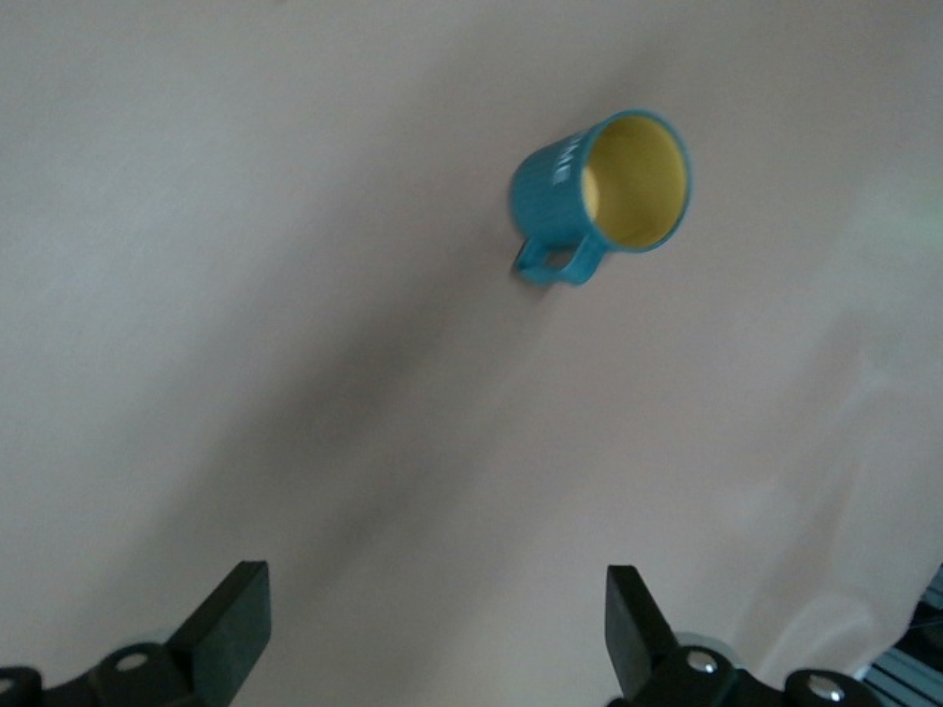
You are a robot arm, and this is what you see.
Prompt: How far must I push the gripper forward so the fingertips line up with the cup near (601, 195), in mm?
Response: 244mm.

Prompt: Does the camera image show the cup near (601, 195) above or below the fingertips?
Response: Above.

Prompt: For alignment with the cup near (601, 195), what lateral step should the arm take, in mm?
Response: Right 97mm.

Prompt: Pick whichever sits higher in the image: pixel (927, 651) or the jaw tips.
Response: The jaw tips.

